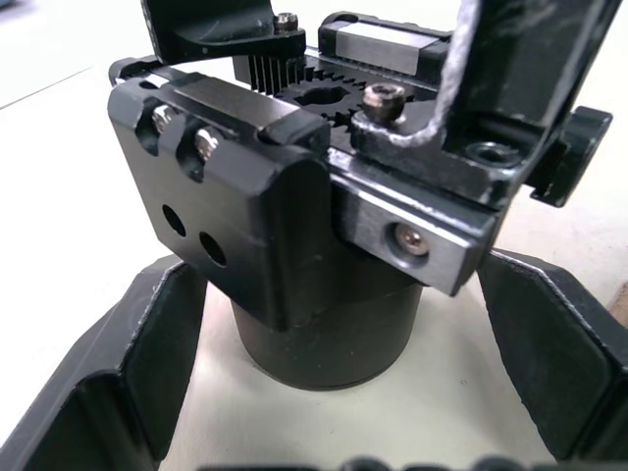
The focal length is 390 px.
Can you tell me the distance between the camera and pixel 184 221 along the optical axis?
0.063 meters

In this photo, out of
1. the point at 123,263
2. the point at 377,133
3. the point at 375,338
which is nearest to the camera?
the point at 377,133

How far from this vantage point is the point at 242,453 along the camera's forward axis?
0.083 m

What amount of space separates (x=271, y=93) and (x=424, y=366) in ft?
0.241

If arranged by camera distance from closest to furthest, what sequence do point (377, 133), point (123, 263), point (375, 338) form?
point (377, 133)
point (375, 338)
point (123, 263)

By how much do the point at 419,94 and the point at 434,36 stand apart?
1.3cm

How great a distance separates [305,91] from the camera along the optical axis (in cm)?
7.0

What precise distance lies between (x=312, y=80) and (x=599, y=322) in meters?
0.065

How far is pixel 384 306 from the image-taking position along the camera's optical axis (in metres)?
0.077

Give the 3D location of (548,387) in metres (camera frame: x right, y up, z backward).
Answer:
(0.042, -0.028, -0.069)

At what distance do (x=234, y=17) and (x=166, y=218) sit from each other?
0.041m

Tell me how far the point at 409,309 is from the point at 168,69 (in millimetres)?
69

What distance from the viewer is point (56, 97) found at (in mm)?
210

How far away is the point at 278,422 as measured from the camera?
0.087 meters

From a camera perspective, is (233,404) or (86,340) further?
(233,404)

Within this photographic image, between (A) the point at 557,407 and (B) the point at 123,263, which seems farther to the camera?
(B) the point at 123,263

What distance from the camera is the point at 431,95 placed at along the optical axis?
6.5 centimetres

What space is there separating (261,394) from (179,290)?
36 millimetres

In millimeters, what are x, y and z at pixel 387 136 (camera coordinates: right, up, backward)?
(10, 14, -54)

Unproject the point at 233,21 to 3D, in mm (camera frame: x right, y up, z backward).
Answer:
(-16, 41, -73)

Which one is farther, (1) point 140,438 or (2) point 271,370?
(2) point 271,370

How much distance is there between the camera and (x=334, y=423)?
8.6 cm

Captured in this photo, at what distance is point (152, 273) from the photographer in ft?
0.241
